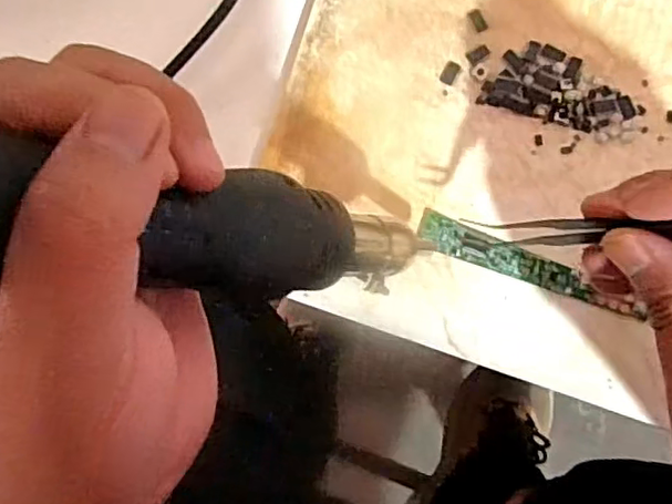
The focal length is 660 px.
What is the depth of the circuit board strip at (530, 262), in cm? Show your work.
Opposite edges: (415, 230), (640, 309)
Actual size ≈ 10.4 cm
Size in pixels = √((640 − 415)² + (309 − 230)²) = 238 px
Distance from the camera = focal length × actual size ÷ size in pixels = 660 × 10.4 ÷ 238 = 28.8 cm
